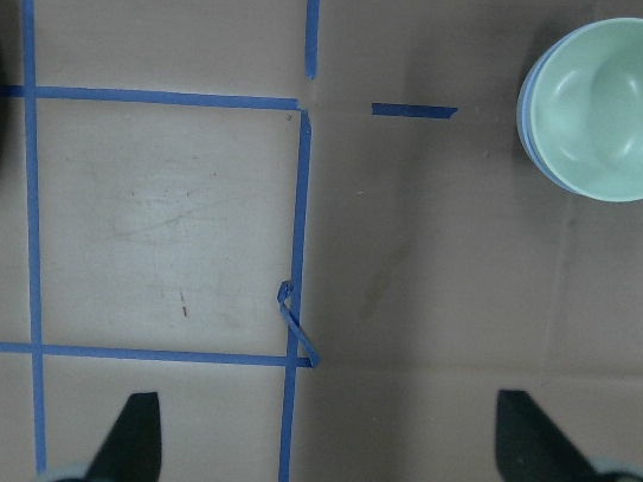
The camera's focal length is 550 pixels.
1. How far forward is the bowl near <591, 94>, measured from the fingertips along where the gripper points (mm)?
Roughly 311 millimeters.
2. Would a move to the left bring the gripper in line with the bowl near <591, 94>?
No.
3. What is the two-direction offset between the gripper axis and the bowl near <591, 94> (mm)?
242 millimeters to the right; 114 millimeters up.
